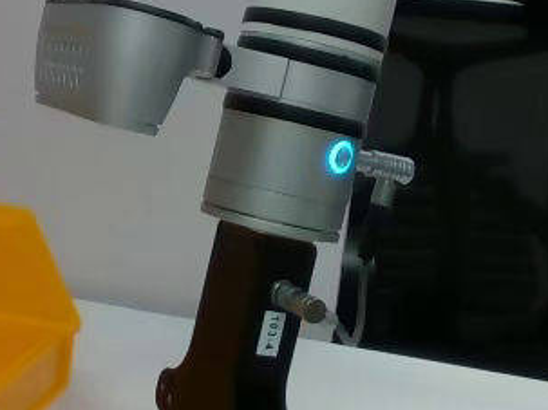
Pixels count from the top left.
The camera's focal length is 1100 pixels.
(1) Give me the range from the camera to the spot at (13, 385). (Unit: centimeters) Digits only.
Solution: 51.2
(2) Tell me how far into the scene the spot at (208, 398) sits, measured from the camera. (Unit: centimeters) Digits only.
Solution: 41.8
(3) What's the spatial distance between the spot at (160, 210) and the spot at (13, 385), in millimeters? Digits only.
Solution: 360
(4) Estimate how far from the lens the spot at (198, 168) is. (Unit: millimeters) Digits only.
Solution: 853
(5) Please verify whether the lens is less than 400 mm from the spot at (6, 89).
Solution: no
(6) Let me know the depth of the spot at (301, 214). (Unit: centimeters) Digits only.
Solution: 41.1
